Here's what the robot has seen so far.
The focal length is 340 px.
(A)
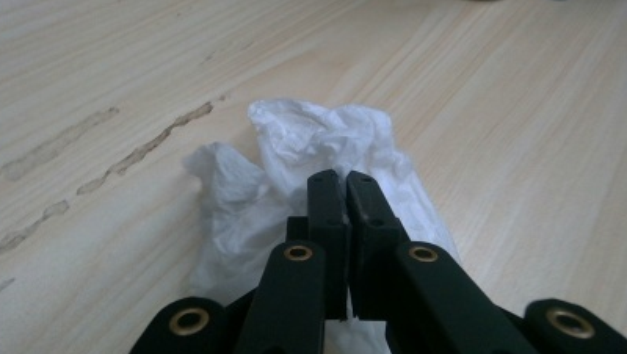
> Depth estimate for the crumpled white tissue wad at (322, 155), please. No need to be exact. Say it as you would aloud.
Twelve centimetres.
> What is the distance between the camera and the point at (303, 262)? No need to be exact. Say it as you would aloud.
Seven centimetres.
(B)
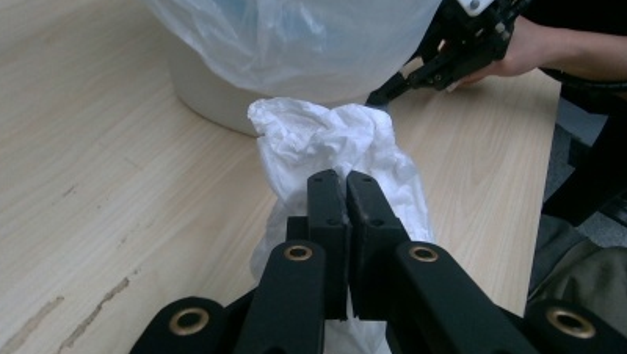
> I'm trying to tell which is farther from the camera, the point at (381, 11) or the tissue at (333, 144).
The point at (381, 11).
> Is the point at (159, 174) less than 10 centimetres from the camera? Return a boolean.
False
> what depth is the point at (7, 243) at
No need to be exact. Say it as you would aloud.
Twenty-two centimetres.
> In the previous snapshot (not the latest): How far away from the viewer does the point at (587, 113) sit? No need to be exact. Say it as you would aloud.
Eighteen centimetres.
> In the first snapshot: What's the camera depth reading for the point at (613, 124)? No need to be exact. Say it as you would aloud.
Eighteen centimetres.
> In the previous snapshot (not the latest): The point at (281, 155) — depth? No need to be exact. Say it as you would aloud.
Twelve centimetres.
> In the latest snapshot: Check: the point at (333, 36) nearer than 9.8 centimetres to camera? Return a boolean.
False
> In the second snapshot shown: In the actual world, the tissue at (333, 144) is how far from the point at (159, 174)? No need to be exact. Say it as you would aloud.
Twenty centimetres.
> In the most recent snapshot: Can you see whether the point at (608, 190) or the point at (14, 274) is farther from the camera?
The point at (608, 190).
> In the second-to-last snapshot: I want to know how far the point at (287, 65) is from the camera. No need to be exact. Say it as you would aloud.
Seventeen centimetres.
